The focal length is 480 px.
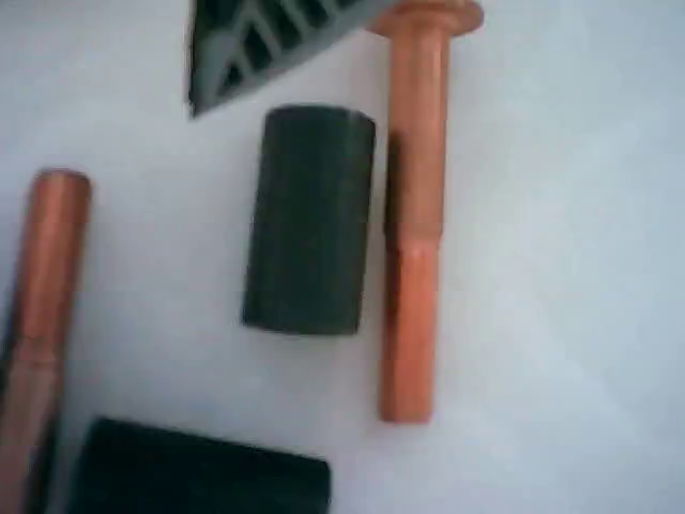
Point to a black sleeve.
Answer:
(308, 218)

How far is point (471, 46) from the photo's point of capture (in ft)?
0.559

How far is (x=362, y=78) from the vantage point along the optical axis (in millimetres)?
170

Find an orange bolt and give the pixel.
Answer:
[412,214]

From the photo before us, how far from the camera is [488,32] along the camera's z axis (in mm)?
170
